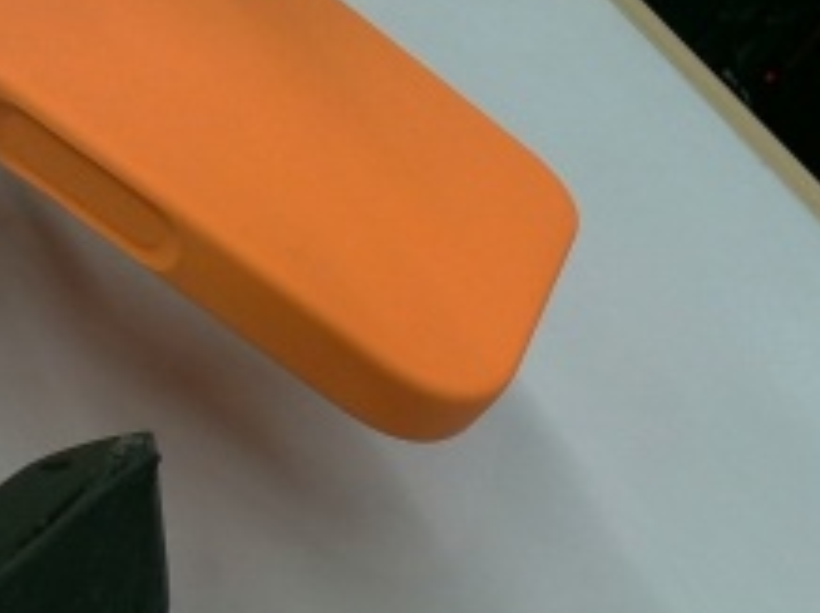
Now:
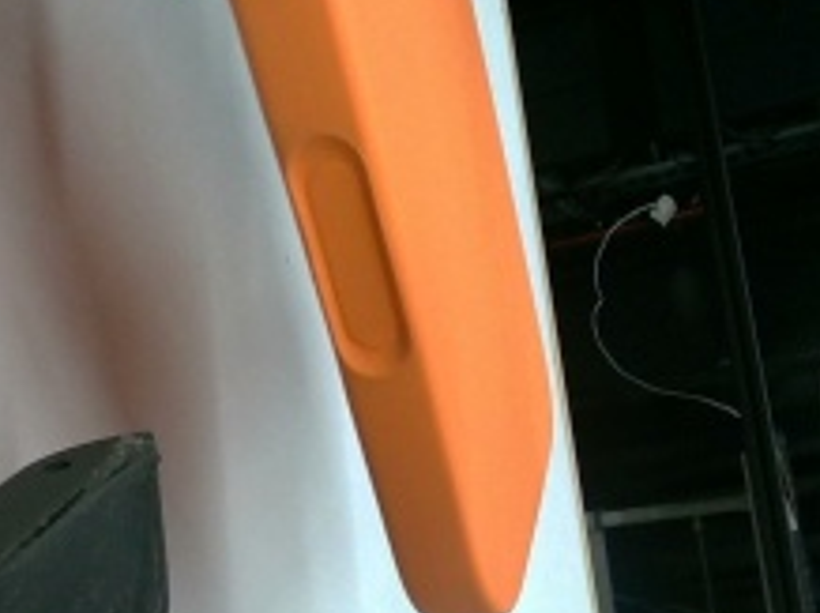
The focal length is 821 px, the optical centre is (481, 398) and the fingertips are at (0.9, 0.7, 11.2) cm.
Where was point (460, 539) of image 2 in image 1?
[367, 362]
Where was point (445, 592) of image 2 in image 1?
[385, 407]
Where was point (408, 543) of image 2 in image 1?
[327, 386]
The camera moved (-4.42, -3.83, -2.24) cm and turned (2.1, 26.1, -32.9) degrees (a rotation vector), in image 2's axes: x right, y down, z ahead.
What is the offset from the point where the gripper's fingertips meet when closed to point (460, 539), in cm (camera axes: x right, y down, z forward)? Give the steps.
In image 1: (367, 362)
Lens distortion: small
Without the rotation = (367, 362) rotated by (-2.1, -26.1, 32.9) degrees = (-8, 203)
Parallax in x = -8 - 460 = -468 px
Pixels from centre = -8 - 481 = -489 px
Depth = (focal length * move right - pixels from centre * move ahead) / parallax = (821 * (-4.42) - (-489) * (-2.24)) / (-468) = (-3628.82 - 1095.36) / (-468) = -4724.18 / (-468) = 10.1 cm
Right of the camera = (x - centre x) * depth / focal length = (460 - 481) * 10.1 / 821 = -0.3 cm
Down from the camera = (y - centre y) * depth / focal length = (539 - 398) * 10.1 / 821 = 1.7 cm
Offset = (right, down, depth) - fingertips = (-0.3, 1.7, 10.1) - (0.9, 0.7, 11.2) = (-1.2, 1.0, -1.1) cm
Between the fingers? yes
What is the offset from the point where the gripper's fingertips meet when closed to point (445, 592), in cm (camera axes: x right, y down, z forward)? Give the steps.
In image 1: (385, 407)
Lens distortion: small
Without the rotation = (385, 407) rotated by (-2.1, -26.1, 32.9) degrees = (-19, 259)
Parallax in x = -19 - 445 = -464 px
Pixels from centre = -19 - 481 = -500 px
Depth = (focal length * move right - pixels from centre * move ahead) / parallax = (821 * (-4.42) - (-500) * (-2.24)) / (-464) = (-3628.82 - 1120) / (-464) = -4748.82 / (-464) = 10.2 cm
Right of the camera = (x - centre x) * depth / focal length = (445 - 481) * 10.2 / 821 = -0.4 cm
Down from the camera = (y - centre y) * depth / focal length = (592 - 398) * 10.2 / 821 = 2.4 cm
Offset = (right, down, depth) - fingertips = (-0.4, 2.4, 10.2) - (0.9, 0.7, 11.2) = (-1.3, 1.7, -1.0) cm
Between the fingers? maybe
